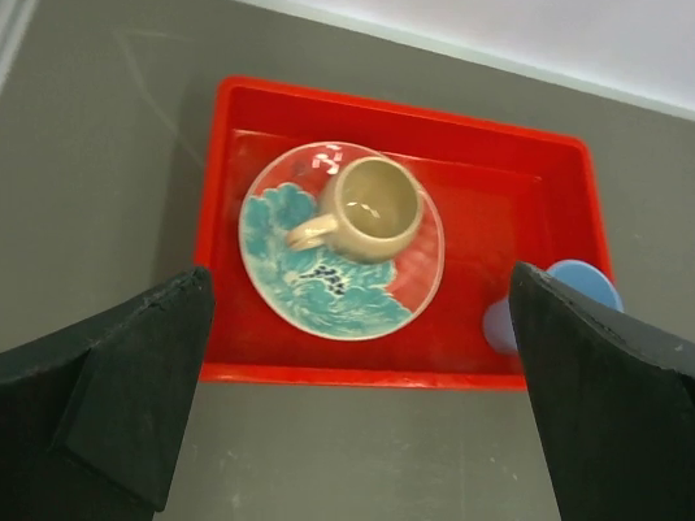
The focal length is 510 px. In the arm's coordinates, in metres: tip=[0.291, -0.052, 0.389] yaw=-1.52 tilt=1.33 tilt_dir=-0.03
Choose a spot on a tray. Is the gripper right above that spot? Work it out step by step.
Tray: pixel (226, 238)
Spot straight below the gripper: (242, 394)
Error right in the picture ≈ -0.032 m
Error up in the picture ≈ 0.148 m
Picture right, in the arm's axes = (cos(yaw), sin(yaw)) = (cos(-1.52), sin(-1.52)) = (0.051, -0.999)
Picture up, in the arm's axes = (-sin(yaw), cos(yaw)) = (0.999, 0.051)
Move = error right * picture right + error up * picture up = -0.032 * (0.051, -0.999) + 0.148 * (0.999, 0.051) = (0.146, 0.040) m
Goal = tip + move = (0.291, -0.052) + (0.146, 0.040) = (0.437, -0.012) m
Distance to move = sqrt(0.146^2 + 0.040^2) = 0.151 m
Lined up (within 0.02 m)? 0.151 >= 0.02, so no
